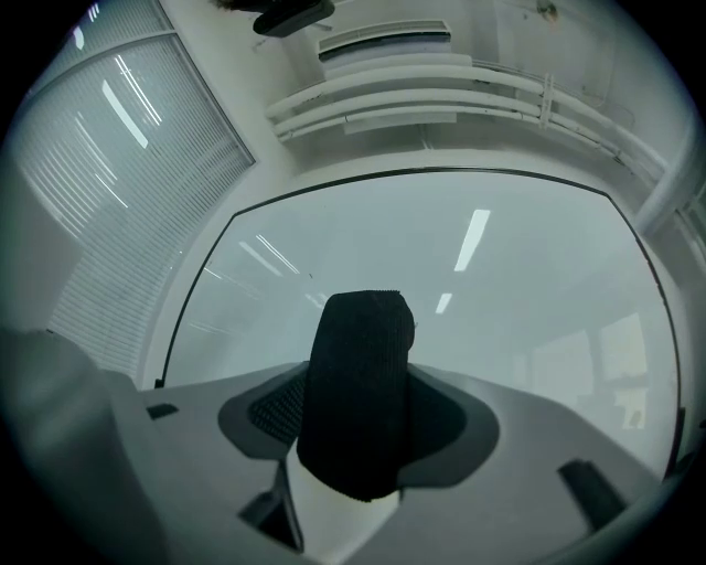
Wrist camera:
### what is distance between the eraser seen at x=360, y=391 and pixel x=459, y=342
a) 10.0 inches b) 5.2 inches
b)

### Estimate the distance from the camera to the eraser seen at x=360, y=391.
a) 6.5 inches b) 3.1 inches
b)

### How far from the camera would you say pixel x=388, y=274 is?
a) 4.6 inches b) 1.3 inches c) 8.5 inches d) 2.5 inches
c)

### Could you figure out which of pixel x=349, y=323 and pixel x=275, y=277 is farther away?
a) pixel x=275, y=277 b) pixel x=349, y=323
a)

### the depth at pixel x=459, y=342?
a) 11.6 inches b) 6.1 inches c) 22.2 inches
b)

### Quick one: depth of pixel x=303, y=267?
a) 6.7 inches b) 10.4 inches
b)

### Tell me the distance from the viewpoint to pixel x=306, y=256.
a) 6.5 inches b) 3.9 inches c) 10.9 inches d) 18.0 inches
c)

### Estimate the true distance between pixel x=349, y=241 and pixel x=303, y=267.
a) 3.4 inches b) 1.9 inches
a)

